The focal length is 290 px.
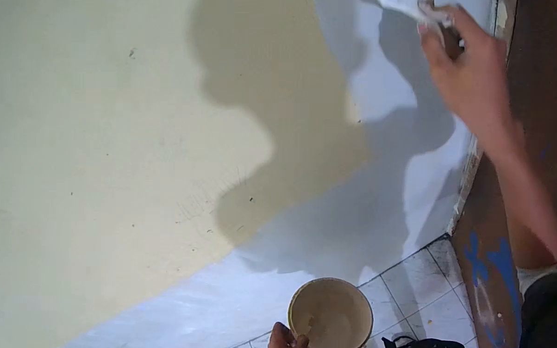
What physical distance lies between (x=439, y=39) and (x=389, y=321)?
4.760 ft

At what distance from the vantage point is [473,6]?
1.276ft

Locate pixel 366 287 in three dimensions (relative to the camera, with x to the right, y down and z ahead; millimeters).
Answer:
(471, 636, 1442)

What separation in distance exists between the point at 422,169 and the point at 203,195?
0.565 m

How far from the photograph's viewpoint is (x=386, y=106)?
48.8 cm

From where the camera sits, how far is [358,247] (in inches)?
39.29

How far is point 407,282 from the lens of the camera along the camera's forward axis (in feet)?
4.358

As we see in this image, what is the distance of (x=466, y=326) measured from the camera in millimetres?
1074

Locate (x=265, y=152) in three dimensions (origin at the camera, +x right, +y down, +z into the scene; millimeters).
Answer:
(-23, -37, 481)

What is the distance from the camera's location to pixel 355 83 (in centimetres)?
43.7

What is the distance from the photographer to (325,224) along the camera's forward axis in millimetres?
744

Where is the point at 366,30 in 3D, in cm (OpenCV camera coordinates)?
(11.5, -21.1, 36.1)

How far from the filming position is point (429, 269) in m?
1.303

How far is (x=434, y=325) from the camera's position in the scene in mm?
1153

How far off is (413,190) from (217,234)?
0.583m
